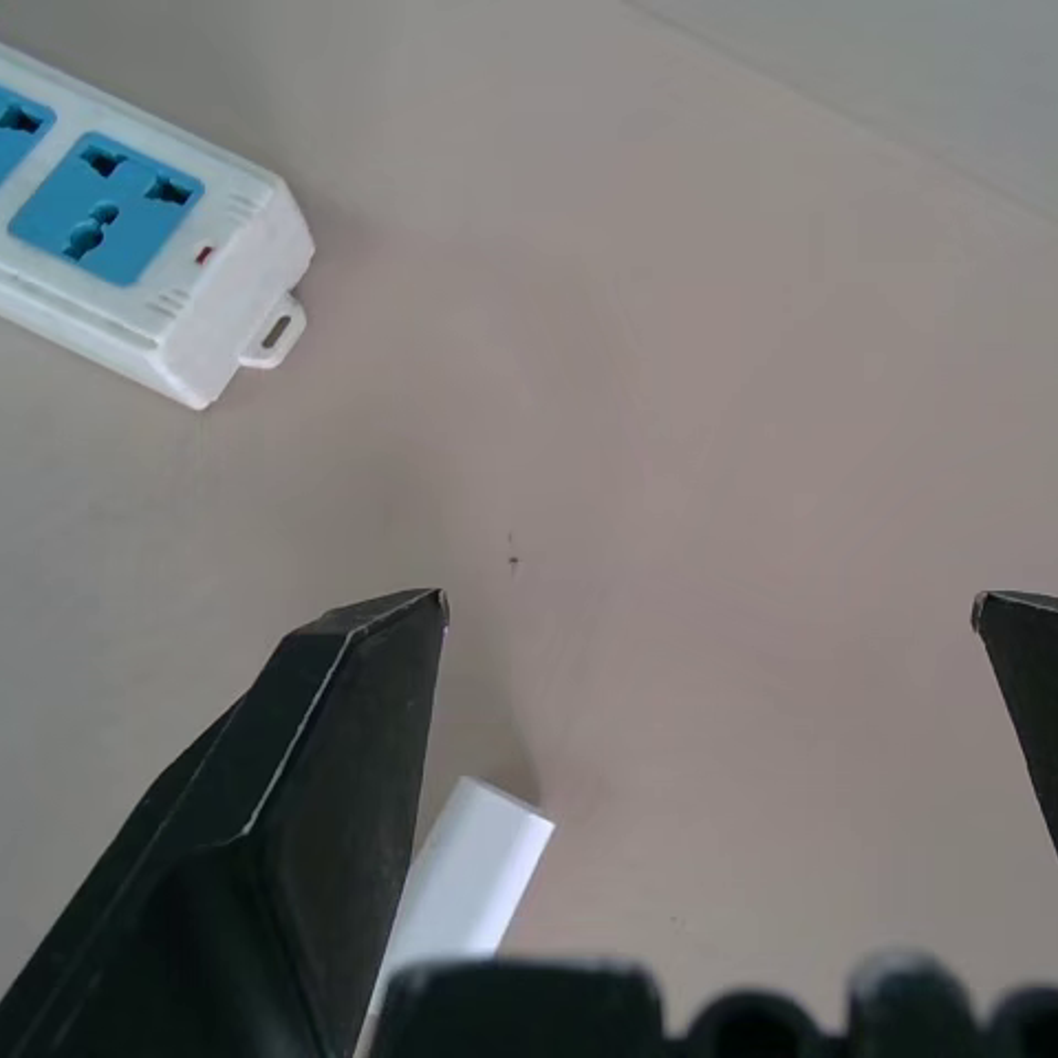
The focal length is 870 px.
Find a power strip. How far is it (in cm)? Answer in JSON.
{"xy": [120, 236], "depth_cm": 21.9}
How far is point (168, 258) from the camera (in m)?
0.219
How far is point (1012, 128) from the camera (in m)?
0.314
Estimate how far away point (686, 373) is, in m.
0.265
